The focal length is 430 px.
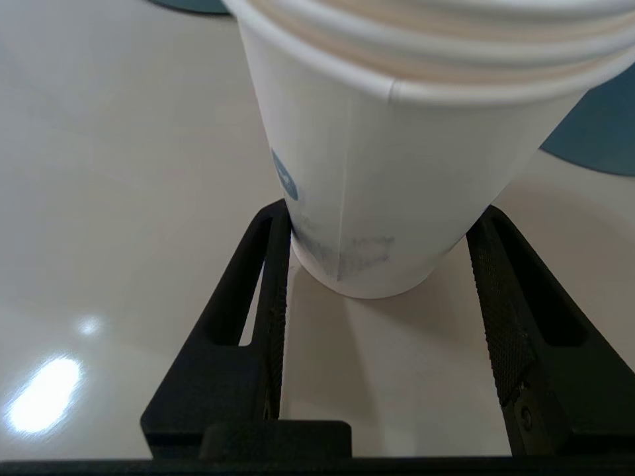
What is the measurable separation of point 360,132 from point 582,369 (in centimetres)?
5.7

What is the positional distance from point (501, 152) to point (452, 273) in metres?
0.082

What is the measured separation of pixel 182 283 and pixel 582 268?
0.437 feet

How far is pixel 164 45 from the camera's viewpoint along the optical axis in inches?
7.68

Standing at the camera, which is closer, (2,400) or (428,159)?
(428,159)

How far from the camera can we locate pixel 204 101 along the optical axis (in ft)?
0.584

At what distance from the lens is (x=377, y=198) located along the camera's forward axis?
0.076 metres

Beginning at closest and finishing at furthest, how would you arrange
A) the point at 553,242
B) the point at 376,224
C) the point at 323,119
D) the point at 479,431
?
the point at 323,119 < the point at 376,224 < the point at 479,431 < the point at 553,242

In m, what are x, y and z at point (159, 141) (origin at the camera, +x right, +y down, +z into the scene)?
(-0.060, -0.037, 0.167)

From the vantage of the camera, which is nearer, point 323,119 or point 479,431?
point 323,119

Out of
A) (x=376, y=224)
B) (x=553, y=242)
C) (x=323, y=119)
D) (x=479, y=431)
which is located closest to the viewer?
(x=323, y=119)

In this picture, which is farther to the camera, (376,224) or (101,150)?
(101,150)

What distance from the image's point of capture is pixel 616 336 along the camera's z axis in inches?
5.11

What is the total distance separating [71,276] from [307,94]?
4.51 inches

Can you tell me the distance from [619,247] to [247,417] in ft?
0.466

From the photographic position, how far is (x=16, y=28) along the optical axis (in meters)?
0.199

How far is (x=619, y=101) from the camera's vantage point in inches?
5.53

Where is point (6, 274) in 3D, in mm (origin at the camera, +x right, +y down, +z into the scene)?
(-97, 11, 140)

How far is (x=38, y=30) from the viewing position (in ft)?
0.653

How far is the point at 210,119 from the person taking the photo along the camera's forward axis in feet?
0.569

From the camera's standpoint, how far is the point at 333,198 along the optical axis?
0.083 meters

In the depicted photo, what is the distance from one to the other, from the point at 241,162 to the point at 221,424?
0.370 ft

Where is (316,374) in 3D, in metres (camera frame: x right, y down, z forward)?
(0.000, 0.039, 0.125)
